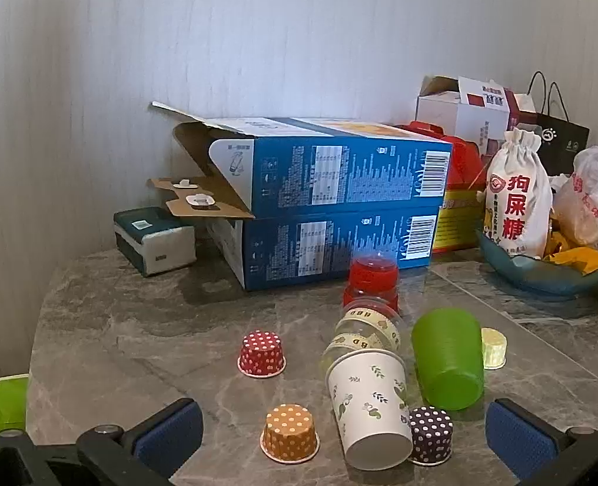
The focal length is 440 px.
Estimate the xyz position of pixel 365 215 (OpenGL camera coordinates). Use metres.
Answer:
(0.091, 0.039, -0.606)

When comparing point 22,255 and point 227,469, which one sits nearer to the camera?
point 227,469

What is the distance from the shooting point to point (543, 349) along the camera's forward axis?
1.525 ft

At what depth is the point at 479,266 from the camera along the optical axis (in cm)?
69.6

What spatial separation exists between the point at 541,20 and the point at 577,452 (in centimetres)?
124.6

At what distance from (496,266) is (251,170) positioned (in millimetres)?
387

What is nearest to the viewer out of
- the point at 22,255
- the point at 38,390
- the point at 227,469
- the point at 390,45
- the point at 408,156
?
the point at 227,469

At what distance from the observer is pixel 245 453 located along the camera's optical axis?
322 mm

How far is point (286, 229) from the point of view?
56.6 cm

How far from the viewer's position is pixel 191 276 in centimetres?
61.9

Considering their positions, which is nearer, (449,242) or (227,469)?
(227,469)

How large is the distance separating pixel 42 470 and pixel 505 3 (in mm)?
1199

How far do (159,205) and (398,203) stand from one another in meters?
0.402

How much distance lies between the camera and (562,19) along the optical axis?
0.884 metres

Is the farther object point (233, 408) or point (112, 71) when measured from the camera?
point (112, 71)

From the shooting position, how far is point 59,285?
22.96 inches

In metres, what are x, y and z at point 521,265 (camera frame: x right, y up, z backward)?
(0.312, -0.025, -0.564)

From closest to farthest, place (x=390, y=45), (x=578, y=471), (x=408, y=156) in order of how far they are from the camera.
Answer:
(x=578, y=471)
(x=408, y=156)
(x=390, y=45)

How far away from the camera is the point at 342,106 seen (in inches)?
32.73

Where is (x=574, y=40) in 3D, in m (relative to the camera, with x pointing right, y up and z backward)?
(0.672, 0.546, -0.870)

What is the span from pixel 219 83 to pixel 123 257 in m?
0.331

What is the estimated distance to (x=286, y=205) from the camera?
0.548 meters

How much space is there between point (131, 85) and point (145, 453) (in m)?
0.679
